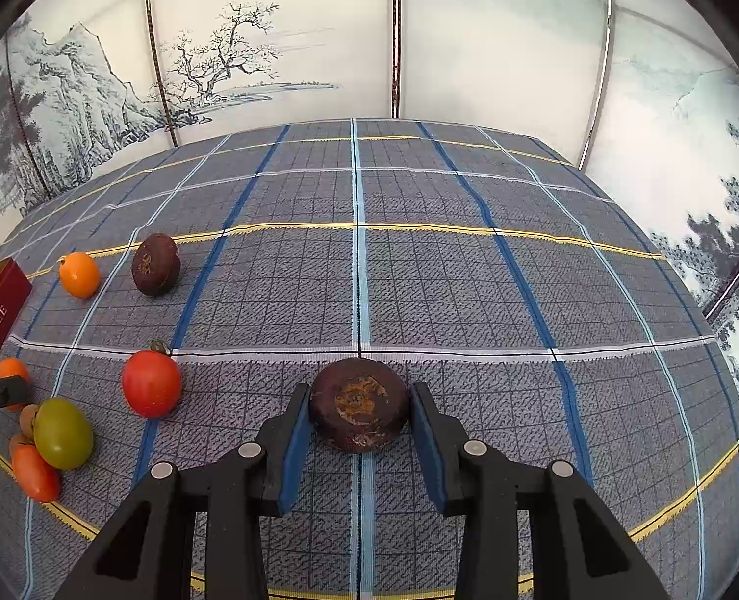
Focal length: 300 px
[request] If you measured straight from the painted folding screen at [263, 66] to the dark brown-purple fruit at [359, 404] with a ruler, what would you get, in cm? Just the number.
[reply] 62.4
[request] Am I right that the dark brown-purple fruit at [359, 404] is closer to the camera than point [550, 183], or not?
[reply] Yes
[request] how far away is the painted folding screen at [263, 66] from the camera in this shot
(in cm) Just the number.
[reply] 42.9
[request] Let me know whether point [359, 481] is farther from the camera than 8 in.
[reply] No
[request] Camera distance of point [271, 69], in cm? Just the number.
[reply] 43.6
